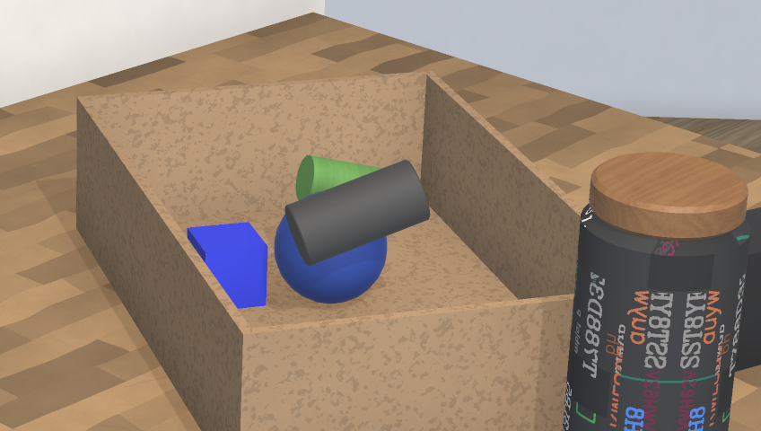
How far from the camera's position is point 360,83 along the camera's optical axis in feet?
4.513

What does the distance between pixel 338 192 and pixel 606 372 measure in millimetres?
203

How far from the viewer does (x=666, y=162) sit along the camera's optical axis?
1086 mm

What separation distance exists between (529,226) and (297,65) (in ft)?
1.262

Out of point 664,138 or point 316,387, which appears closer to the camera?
point 316,387

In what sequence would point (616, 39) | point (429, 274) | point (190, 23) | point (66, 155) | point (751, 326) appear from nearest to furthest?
1. point (751, 326)
2. point (429, 274)
3. point (66, 155)
4. point (190, 23)
5. point (616, 39)

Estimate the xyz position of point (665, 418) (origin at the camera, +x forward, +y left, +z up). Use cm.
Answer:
(107.2, -12.1, -8.6)

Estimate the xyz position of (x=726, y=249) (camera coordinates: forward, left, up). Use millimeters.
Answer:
(1051, -144, -14)

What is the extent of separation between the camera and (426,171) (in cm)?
140.1

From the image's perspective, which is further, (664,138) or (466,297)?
(664,138)

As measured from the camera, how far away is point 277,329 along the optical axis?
1075mm

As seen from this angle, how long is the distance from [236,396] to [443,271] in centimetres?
25.6

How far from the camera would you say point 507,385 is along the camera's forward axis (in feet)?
3.690

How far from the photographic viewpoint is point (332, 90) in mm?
1371

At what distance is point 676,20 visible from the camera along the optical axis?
12.920ft

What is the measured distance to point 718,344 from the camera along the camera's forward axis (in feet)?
3.503

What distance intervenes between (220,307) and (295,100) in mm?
287
